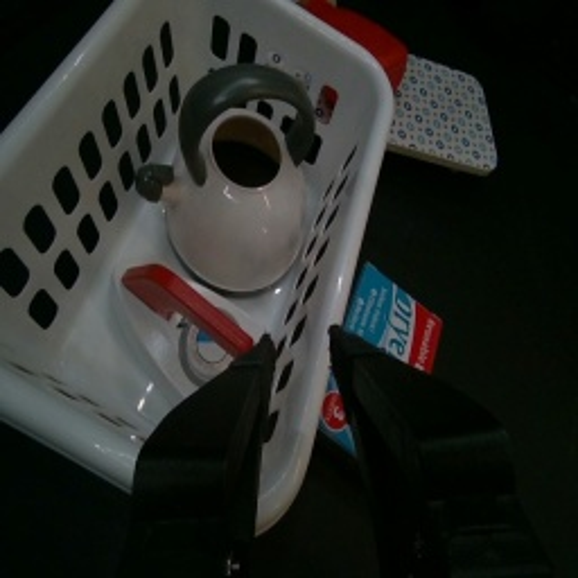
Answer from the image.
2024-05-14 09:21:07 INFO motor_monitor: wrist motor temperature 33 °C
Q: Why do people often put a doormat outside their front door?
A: It lets people wipe dirt and water off their shoes before they come inside.
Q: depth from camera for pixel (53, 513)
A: It's about 0.221 m away.
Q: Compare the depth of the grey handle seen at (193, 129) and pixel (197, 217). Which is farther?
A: It's pixel (197, 217).
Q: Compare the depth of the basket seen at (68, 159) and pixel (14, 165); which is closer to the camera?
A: Pixel (14, 165), by the look of it.
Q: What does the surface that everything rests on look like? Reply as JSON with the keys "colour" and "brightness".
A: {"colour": "black", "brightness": "dark"}
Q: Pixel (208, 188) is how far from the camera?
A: Close to 0.247 m.
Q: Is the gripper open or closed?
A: Open, with a gap between the fingers
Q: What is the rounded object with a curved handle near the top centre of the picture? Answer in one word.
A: Kettle
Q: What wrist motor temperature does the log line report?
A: The log line reports a wrist motor temperature of 33 °C.
